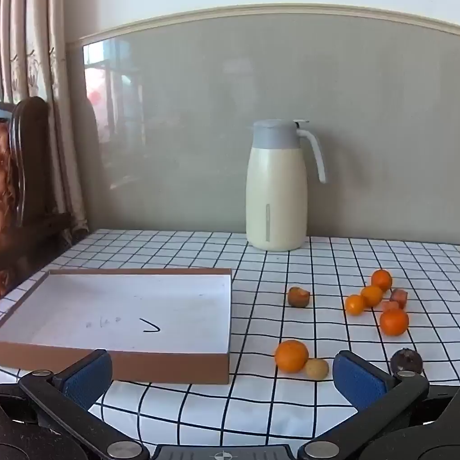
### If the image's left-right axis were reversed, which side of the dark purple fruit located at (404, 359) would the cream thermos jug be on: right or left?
Right

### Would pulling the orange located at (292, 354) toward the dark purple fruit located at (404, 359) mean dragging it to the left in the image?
No

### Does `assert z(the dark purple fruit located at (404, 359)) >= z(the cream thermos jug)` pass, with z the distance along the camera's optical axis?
No

